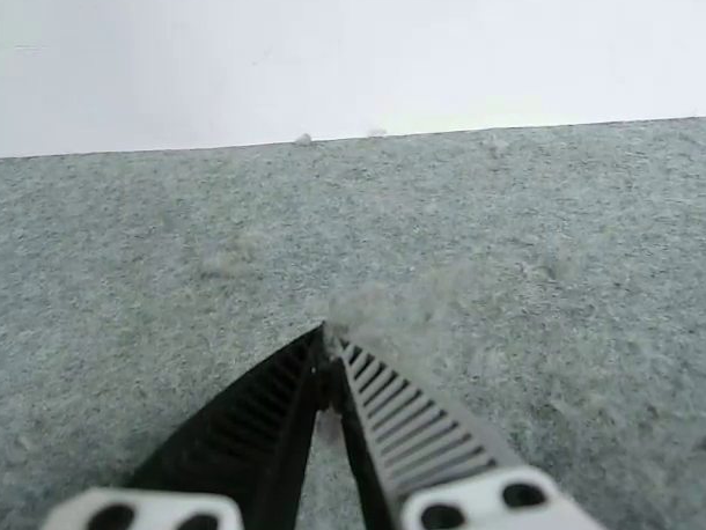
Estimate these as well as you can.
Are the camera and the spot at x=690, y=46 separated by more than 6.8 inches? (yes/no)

Yes.

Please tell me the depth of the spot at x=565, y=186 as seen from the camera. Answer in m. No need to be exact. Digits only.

0.37

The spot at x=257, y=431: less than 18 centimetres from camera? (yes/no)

Yes.

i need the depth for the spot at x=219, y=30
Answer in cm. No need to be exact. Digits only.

39

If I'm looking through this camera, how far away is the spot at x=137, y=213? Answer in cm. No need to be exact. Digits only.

36

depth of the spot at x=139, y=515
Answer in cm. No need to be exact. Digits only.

7

